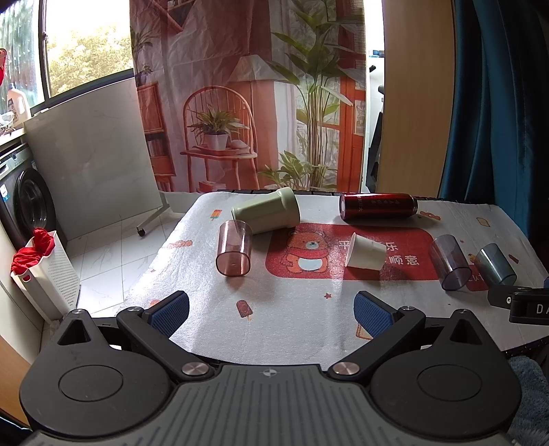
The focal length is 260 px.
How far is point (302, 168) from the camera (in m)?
1.132
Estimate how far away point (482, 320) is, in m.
0.318
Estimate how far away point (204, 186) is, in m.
1.397
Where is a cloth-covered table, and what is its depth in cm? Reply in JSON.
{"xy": [292, 325], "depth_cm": 37.2}
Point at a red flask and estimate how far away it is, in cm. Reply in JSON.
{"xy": [377, 205], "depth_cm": 56.1}
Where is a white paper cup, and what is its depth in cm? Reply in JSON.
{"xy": [365, 256], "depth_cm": 42.7}
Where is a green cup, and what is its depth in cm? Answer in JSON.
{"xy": [266, 212], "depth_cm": 53.1}
